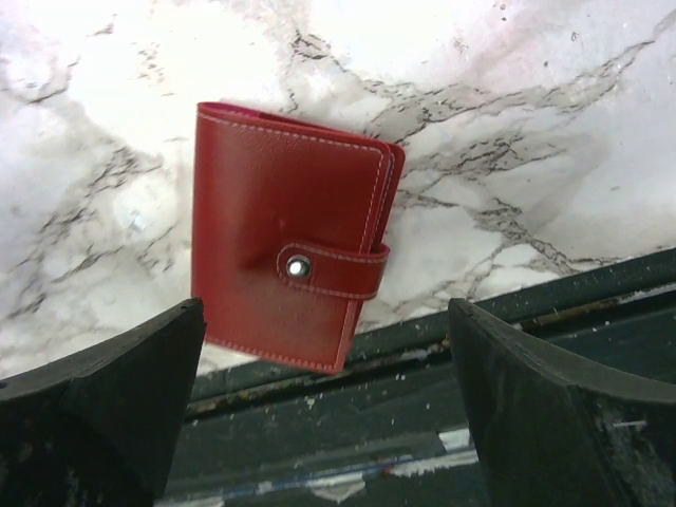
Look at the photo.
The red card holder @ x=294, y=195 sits 15.4 centimeters from the camera.
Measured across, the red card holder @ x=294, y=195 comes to 8.0 centimeters.
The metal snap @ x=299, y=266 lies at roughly 16.3 centimeters from the camera.
